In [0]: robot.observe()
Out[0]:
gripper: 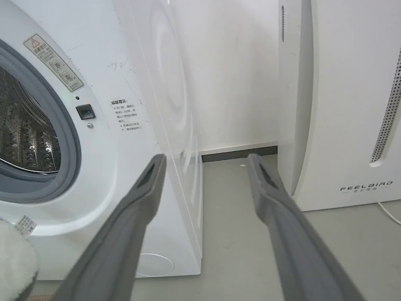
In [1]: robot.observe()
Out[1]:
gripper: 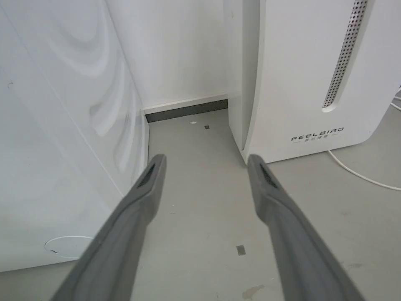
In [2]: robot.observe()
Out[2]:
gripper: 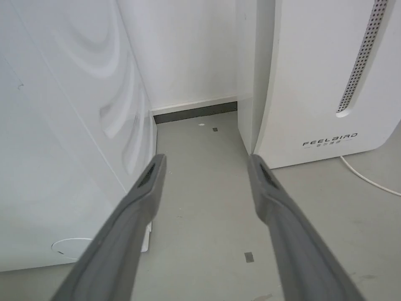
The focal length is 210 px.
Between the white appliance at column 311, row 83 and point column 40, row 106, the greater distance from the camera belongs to the white appliance at column 311, row 83.
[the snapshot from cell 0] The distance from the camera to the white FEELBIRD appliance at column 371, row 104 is 42cm.
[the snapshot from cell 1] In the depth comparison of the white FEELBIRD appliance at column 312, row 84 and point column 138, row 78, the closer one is the white FEELBIRD appliance at column 312, row 84.
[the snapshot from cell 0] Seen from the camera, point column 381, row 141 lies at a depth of 48cm.
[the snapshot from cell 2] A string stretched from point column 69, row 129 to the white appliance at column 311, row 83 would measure 41cm.
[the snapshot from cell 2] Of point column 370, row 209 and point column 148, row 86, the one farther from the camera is point column 148, row 86.
